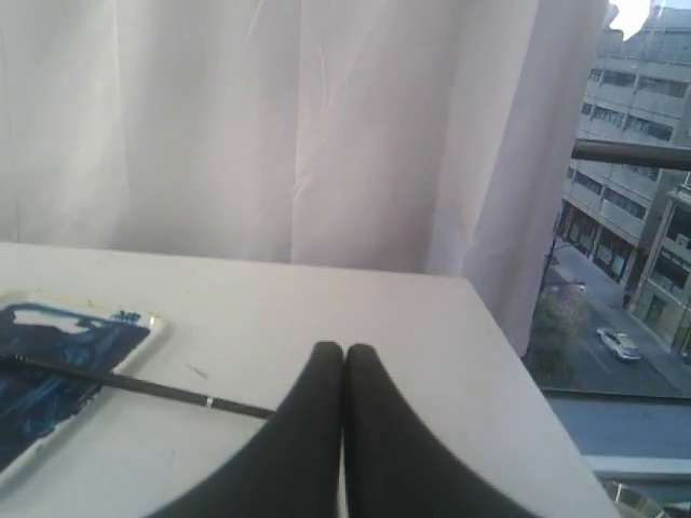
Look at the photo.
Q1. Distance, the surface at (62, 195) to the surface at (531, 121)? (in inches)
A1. Best guess: 25.0 in.

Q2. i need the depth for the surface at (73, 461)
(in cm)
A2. Roughly 41.2 cm.

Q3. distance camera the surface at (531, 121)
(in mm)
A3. About 686 mm from the camera.

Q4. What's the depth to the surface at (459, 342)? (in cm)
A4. That's 60.6 cm.

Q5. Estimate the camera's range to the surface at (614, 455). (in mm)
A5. Looks like 1510 mm.

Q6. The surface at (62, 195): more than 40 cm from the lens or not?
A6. Yes.

